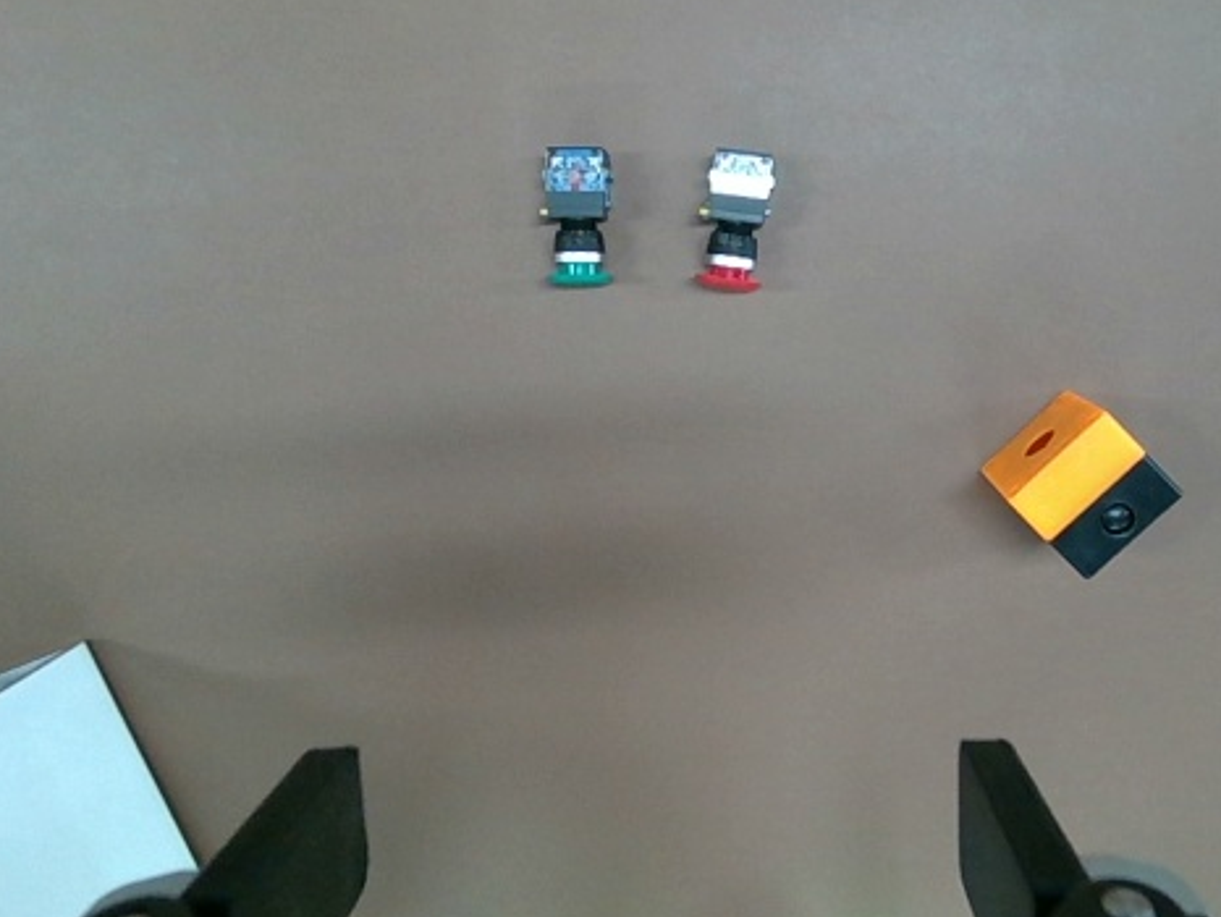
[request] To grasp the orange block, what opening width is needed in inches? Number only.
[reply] 2.8
